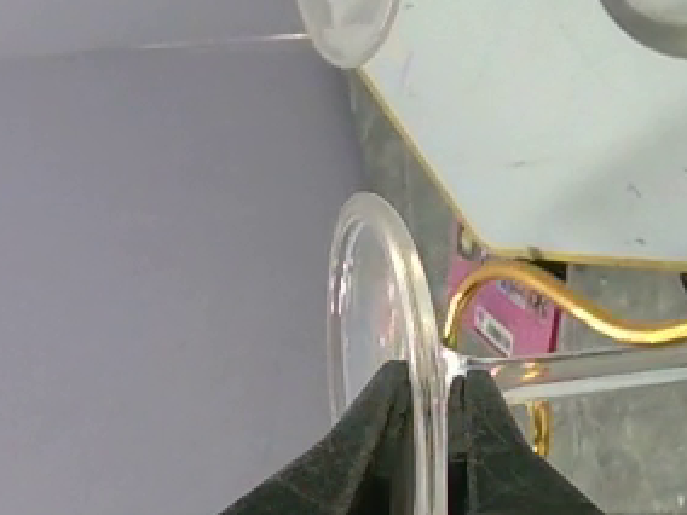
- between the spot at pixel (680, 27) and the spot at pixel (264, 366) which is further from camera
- The spot at pixel (264, 366).
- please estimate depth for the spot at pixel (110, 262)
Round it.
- Approx. 33 inches.
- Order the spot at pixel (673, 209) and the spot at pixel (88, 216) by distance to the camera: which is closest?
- The spot at pixel (673, 209).
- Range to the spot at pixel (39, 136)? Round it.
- Approx. 34 inches.
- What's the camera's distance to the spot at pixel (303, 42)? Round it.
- Approx. 38 inches.
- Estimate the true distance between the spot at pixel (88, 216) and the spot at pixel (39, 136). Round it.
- Approx. 3 inches.
